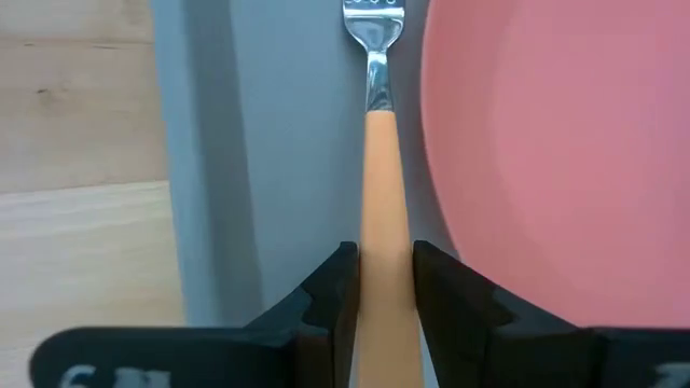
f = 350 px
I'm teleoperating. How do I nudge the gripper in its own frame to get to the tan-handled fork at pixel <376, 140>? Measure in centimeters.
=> Left by 0.1 cm, up by 3.4 cm, forward by 1.4 cm.
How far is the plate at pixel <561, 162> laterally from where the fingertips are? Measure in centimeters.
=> Right by 8.8 cm.
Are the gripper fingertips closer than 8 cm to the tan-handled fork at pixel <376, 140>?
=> Yes.
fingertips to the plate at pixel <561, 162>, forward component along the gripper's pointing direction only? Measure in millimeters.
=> 59 mm.
